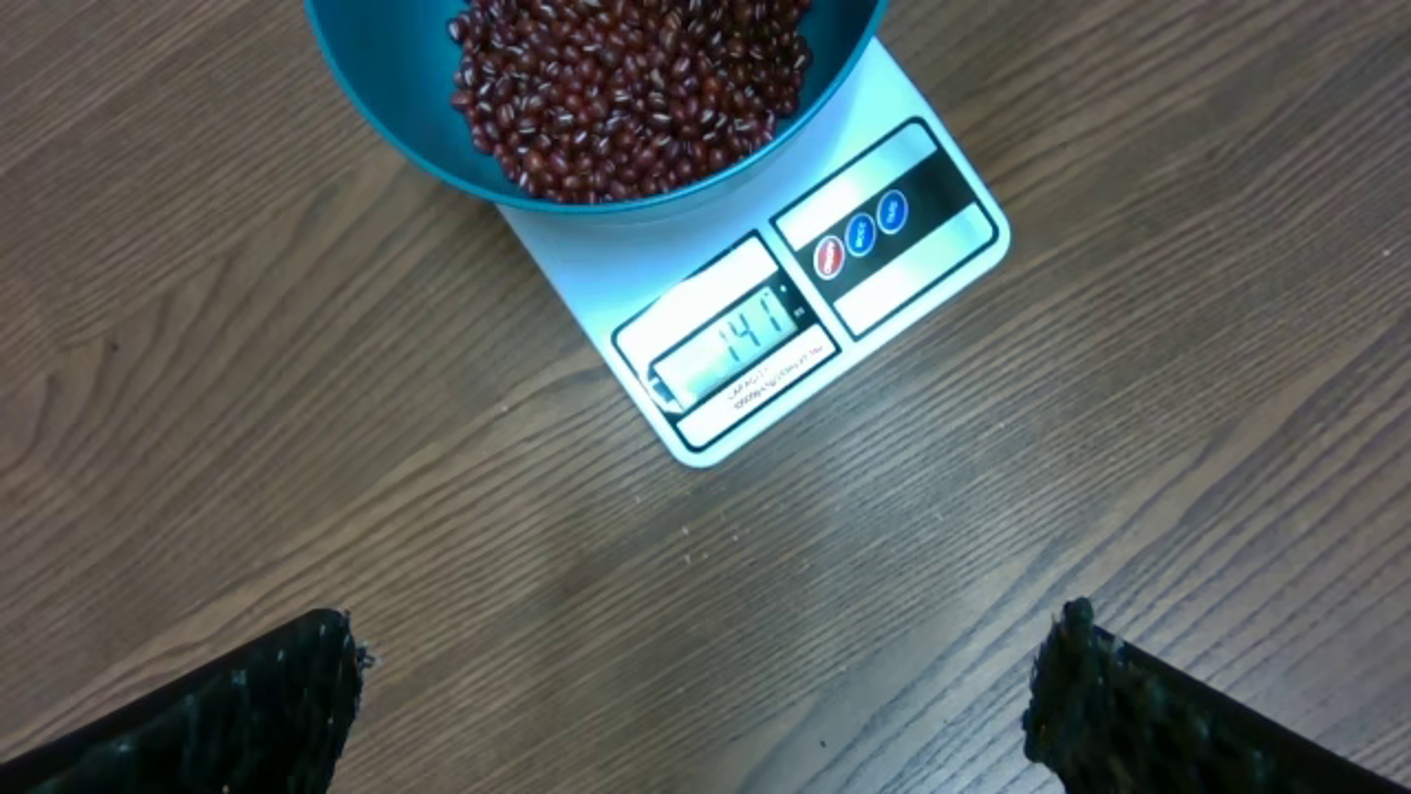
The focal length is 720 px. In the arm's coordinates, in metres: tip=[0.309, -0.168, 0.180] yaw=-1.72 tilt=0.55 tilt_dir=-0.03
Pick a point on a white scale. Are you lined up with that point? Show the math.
White scale: at (737, 296)
Where the gripper would land: (740, 526)
Gap right in the image ≈ -0.001 m
Gap up in the image ≈ 0.087 m
Image right, in the arm's axes = (cos(yaw), sin(yaw)) = (cos(-1.72), sin(-1.72)) = (-0.149, -0.989)
Image up, in the arm's axes = (-sin(yaw), cos(yaw)) = (0.989, -0.149)
Move = gap right × image right + gap up × image up = -0.001 × (-0.149, -0.989) + 0.087 × (0.989, -0.149) = (0.086, -0.012) m
Target = tip + move = (0.309, -0.168) + (0.086, -0.012) = (0.395, -0.180) m
Distance to move = √(0.086² + (-0.012)²) = 0.087 m
Lined up (within 0.02 m)? 0.087 ≥ 0.02, so no
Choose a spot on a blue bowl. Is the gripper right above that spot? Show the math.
Blue bowl: at (389, 47)
Where the gripper would land: (740, 526)
Gap right in the image ≈ -0.110 m
Gap up in the image ≈ 0.154 m
Image right, in the arm's axes = (cos(yaw), sin(yaw)) = (cos(-1.72), sin(-1.72)) = (-0.149, -0.989)
Image up, in the arm's axes = (-sin(yaw), cos(yaw)) = (0.989, -0.149)
Move = gap right × image right + gap up × image up = -0.110 × (-0.149, -0.989) + 0.154 × (0.989, -0.149) = (0.169, 0.086) m
Target = tip + move = (0.309, -0.168) + (0.169, 0.086) = (0.478, -0.082) m
Distance to move = √(0.169² + 0.086²) = 0.190 m
Lined up (within 0.02 m)? 0.190 ≥ 0.02, so no
